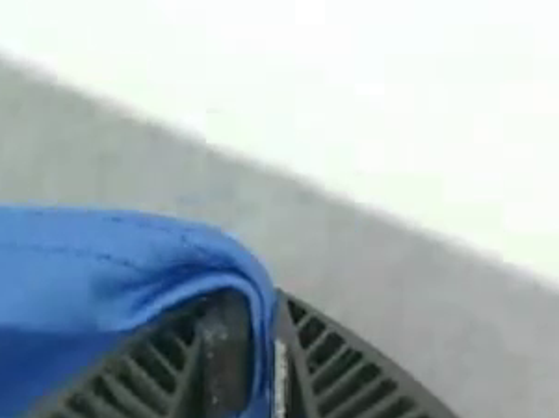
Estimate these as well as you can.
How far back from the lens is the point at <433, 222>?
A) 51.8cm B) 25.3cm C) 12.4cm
A) 51.8cm
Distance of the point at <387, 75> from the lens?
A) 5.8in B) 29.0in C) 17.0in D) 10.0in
C) 17.0in
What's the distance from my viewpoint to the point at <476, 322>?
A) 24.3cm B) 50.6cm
B) 50.6cm
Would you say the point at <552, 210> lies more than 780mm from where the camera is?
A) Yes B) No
B) No
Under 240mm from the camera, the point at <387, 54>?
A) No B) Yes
A) No
